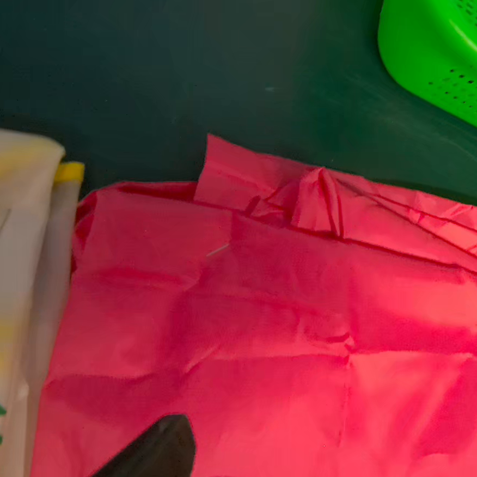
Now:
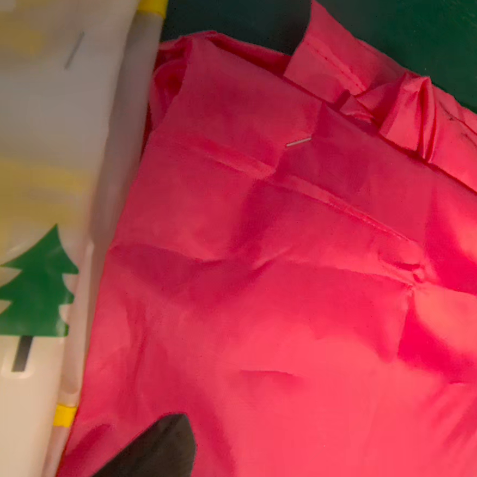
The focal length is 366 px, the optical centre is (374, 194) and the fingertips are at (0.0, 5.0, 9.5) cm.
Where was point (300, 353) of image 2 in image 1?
[239, 451]
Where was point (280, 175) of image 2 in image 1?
[202, 283]
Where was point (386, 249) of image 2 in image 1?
[313, 327]
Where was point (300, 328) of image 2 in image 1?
[235, 425]
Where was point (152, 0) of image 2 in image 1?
[68, 170]
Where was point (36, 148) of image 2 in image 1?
out of view
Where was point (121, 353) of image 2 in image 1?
out of view
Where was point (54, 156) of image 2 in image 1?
out of view
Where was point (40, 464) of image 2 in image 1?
out of view
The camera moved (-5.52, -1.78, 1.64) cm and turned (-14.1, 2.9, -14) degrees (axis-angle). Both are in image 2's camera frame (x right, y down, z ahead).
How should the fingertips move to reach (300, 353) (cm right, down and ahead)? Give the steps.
Match in image 1: (239, 451)
Lens distortion: small
Corrected for the turn = (239, 451) rotated by (14.1, -2.9, 14) degrees = (192, 302)
Shift in x = 192 − 300 = -108 px
Pixels from centre = 192 − 374 = -182 px
Depth = (focal length × move right − pixels from centre × move ahead) / shift = (366 × (-5.52) − (-182) × 1.64) / (-108) = (-2020.32 − (-298.48)) / (-108) = -1721.84 / (-108) = 15.9 cm
Right of the camera ≈ -3.2 cm
Down from the camera ≈ 6.4 cm
Offset = (right, down, depth) − fingertips = (-3.2, 6.4, 15.9) − (0.0, 5.0, 9.5) = (-3.2, 1.4, 6.4) cm
Would closing now pinch that exact spot? no
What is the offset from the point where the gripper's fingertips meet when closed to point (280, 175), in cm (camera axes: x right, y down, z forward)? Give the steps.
Match in image 1: (202, 283)
Lens distortion: small
Corrected for the turn = (202, 283) rotated by (14.1, -2.9, 14) degrees = (176, 147)
Shift in x = 176 − 280 = -104 px
Pixels from centre = 176 − 374 = -198 px
Depth = (focal length × move right − pixels from centre × move ahead) / shift = (366 × (-5.52) − (-198) × 1.64) / (-104) = (-2020.32 − (-324.72)) / (-104) = -1695.6 / (-104) = 16.3 cm
Right of the camera = (x − centre x) × depth / focal length = (280 − 374) × 16.3 / 366 = -4.2 cm
Down from the camera = (y − centre y) × depth / focal length = (175 − 194) × 16.3 / 366 = -0.8 cm
Offset = (right, down, depth) − fingertips = (-4.2, -0.8, 16.3) − (0.0, 5.0, 9.5) = (-4.2, -5.8, 6.8) cm
Would closing now pinch that exact spot? no
